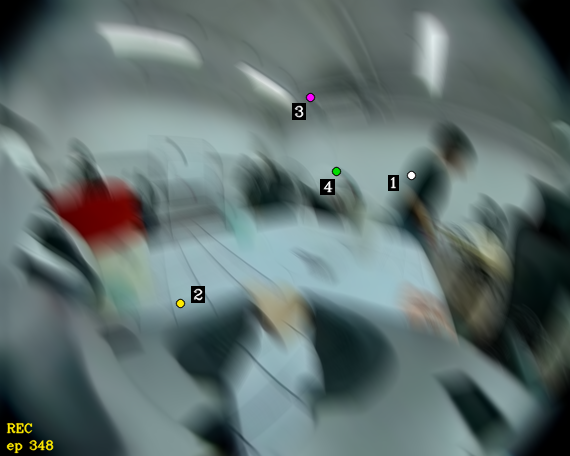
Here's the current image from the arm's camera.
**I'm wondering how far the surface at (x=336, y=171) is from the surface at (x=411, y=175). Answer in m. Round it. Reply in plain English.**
Measured point to point, the surface at (x=411, y=175) and the surface at (x=336, y=171) are 1.8 m apart.

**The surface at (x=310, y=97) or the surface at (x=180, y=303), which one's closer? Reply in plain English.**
Between the surface at (x=180, y=303) and the surface at (x=310, y=97), the one more in the foreground is the surface at (x=180, y=303).

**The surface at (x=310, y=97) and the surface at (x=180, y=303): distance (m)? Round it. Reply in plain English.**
The segment joining the surface at (x=310, y=97) and the surface at (x=180, y=303) has a length of 4.1 m.

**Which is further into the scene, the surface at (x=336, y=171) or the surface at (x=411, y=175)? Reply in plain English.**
From the camera's viewpoint, the farther of the surface at (x=336, y=171) and the surface at (x=411, y=175) is the surface at (x=336, y=171).

